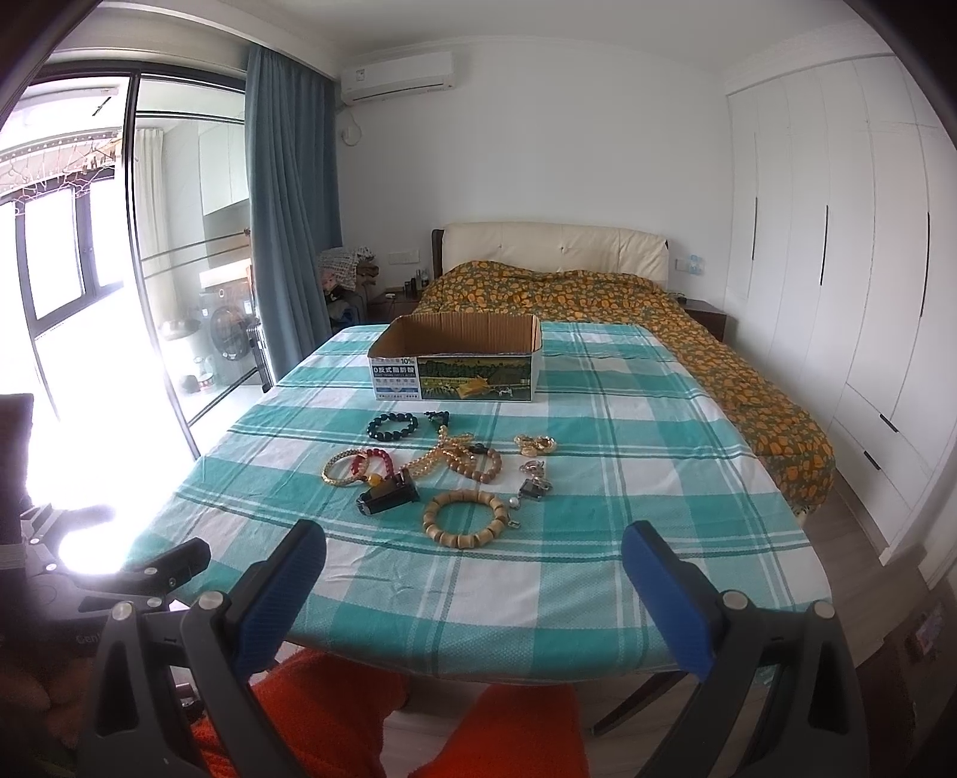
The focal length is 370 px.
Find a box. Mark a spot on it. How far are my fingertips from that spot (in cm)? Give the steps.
Where the fingertips would meet: pixel (475, 516), depth ≈ 12.9 cm
Box: pixel (433, 358), depth ≈ 57.8 cm
Ahead = object depth - fingertip depth = 57.8 - 12.9 = 44.9 cm
Right of the fingertips ≈ -6.2 cm
Down from the fingertips ≈ -12.6 cm
Distance = √(ahead² + right² + down²) = √(44.9² + (-6.2)² + (-12.6)²) = 47.0 cm
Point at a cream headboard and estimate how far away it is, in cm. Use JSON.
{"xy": [520, 244], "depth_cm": 232.2}
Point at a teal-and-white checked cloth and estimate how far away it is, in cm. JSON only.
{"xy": [543, 603], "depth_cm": 29.2}
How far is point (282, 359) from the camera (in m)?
1.921
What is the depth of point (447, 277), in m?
2.362
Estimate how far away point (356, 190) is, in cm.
240.1
